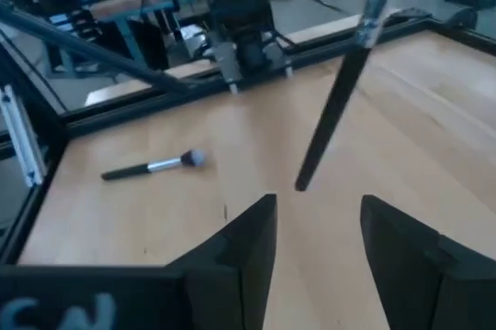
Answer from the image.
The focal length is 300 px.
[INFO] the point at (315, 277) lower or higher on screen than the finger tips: lower
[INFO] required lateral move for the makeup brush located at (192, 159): left
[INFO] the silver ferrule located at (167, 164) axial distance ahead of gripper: 285 millimeters
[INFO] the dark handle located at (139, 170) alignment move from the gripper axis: left by 219 millimeters, down by 91 millimeters
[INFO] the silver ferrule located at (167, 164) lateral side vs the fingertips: left
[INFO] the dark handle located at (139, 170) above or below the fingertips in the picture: above
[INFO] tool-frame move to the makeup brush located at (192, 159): left by 144 millimeters, down by 76 millimeters, forward by 278 millimeters
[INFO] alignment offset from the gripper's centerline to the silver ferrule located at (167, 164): left by 181 millimeters, down by 85 millimeters
